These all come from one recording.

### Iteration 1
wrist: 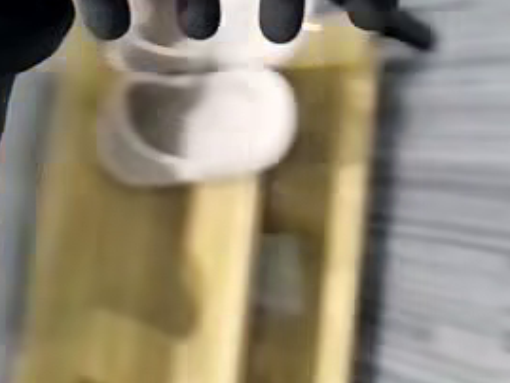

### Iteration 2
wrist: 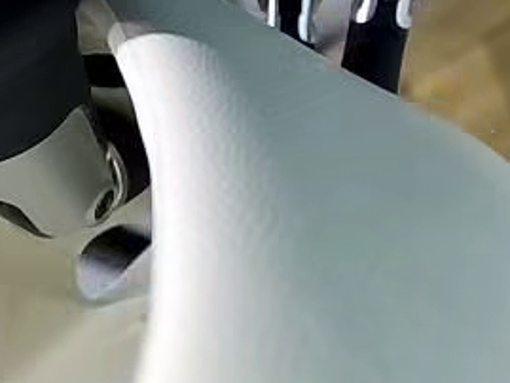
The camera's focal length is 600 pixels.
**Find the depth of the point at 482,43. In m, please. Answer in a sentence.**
That's 0.510 meters.

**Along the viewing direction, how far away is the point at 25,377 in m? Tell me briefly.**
Roughly 0.122 meters from the viewpoint.

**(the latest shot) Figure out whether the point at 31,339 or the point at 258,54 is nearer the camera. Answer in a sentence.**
It looks like the point at 258,54 is nearer.

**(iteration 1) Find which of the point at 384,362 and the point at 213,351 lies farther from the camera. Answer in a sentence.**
The point at 384,362 is more distant.

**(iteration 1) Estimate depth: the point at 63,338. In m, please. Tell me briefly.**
Roughly 0.651 meters from the viewpoint.

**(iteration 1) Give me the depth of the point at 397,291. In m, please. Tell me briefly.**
0.732 meters from the camera.

